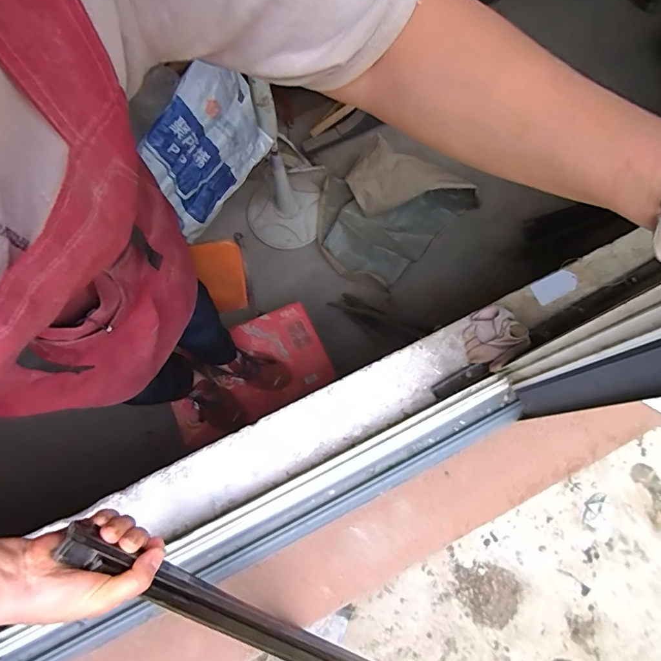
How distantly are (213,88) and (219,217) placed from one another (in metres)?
0.525

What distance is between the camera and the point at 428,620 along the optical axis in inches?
50.50

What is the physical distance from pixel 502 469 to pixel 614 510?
108.1cm

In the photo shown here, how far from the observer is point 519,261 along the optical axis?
174.2 cm

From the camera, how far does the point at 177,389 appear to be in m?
1.021

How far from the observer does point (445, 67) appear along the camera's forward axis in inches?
9.84

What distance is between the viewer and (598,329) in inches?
14.56

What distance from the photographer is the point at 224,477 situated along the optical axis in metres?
0.603

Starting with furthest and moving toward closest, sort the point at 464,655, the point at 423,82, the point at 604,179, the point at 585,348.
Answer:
the point at 464,655, the point at 585,348, the point at 423,82, the point at 604,179

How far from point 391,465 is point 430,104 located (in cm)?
46.0

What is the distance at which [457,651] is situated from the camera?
126.1 cm

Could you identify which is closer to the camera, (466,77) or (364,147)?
(466,77)

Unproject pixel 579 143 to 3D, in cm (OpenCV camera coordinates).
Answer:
(13.9, -10.4, 22.9)

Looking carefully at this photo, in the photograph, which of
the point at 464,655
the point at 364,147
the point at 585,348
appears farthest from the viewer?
the point at 364,147

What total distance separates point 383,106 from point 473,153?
0.071 m

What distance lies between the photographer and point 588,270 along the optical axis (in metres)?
0.670

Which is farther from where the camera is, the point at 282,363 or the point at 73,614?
the point at 282,363

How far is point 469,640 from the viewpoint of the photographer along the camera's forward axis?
4.159 feet

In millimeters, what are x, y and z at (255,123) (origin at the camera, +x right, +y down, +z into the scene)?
(-243, -681, 1408)

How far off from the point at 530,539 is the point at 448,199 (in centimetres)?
136.2

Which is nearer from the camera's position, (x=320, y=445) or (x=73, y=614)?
(x=73, y=614)

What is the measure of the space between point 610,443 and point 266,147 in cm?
129.7

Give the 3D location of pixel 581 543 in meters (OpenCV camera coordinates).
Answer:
(0.853, 0.722, 1.334)
